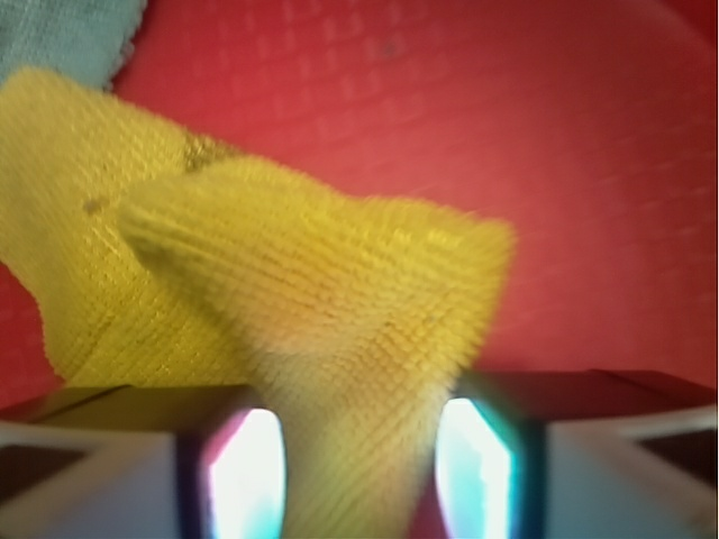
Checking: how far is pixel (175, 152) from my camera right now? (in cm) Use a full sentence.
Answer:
Measured from the camera, pixel (175, 152) is 7.4 centimetres away.
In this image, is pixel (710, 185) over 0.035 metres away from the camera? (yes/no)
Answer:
Yes.
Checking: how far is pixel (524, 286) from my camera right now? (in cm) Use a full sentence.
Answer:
Looking through the camera, pixel (524, 286) is about 8.2 centimetres away.
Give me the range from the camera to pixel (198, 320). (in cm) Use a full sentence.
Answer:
Pixel (198, 320) has a depth from the camera of 6.8 centimetres.
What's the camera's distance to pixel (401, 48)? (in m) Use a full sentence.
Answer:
Along the camera's viewing axis, pixel (401, 48) is 0.086 metres out.
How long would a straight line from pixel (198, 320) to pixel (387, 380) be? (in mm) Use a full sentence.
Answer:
Between pixel (198, 320) and pixel (387, 380), the distance is 37 millimetres.
